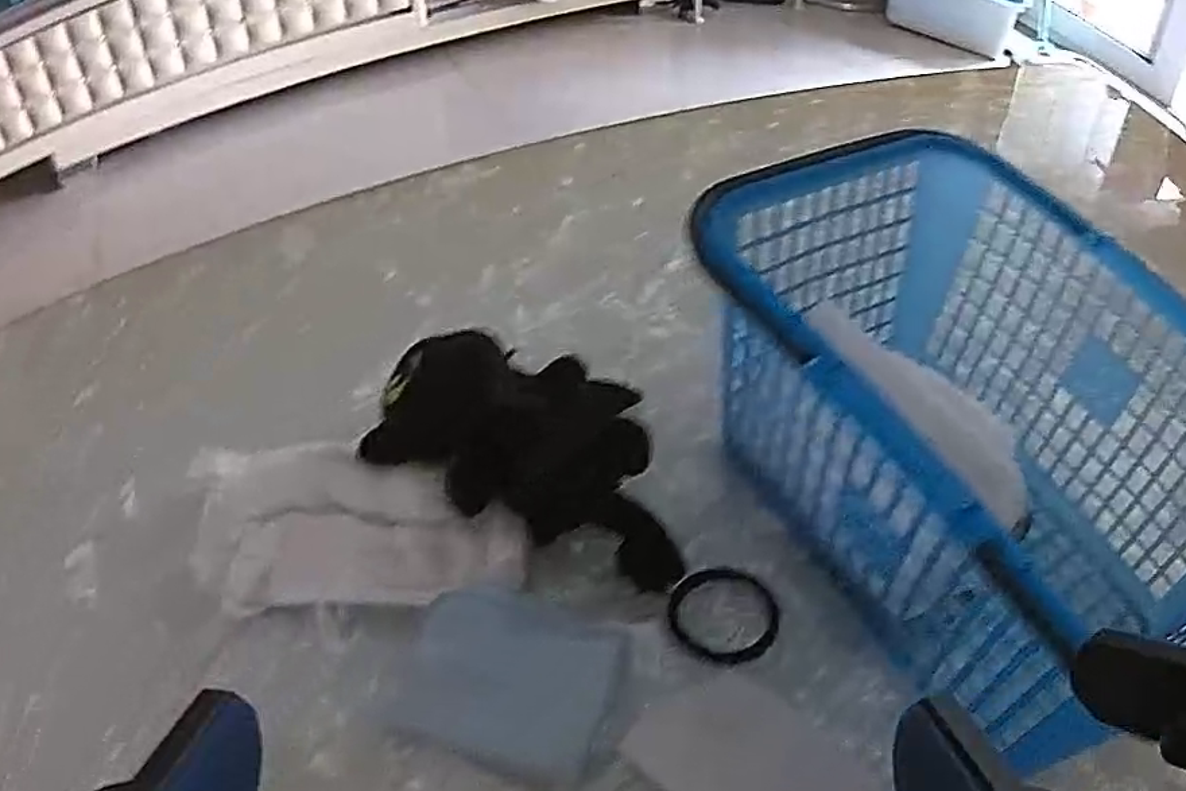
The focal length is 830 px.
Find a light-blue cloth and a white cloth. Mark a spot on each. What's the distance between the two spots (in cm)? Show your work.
Light-blue cloth: at (508, 682), depth ≈ 32.4 cm
White cloth: at (306, 524), depth ≈ 35.5 cm
Gap across the image ≈ 11.1 cm
Depth gap = 35.5 − 32.4 = 3.1 cm
Straight-line distance = √(gap across the image² + depth gap²) = √(11.1² + 3.1²) = 11.5 cm
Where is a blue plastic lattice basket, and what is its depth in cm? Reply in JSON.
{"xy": [1161, 524], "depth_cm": 31.6}
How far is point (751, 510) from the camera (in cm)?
38.1
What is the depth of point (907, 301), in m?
0.405
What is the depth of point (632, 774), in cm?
30.9
